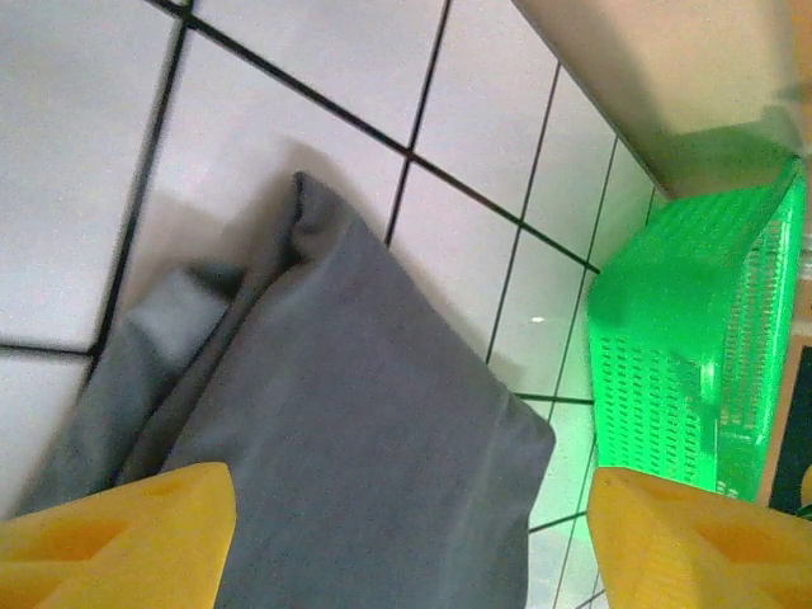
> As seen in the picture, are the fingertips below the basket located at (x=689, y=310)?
Yes.
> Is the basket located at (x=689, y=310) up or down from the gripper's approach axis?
Move down.
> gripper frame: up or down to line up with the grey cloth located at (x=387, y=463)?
Shift down.
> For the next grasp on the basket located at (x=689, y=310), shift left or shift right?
Right!
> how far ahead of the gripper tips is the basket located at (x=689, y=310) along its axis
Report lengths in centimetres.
Approx. 20.4 centimetres.
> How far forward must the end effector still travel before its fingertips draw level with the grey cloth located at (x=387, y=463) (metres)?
Roughly 0.086 metres ahead of the tips.
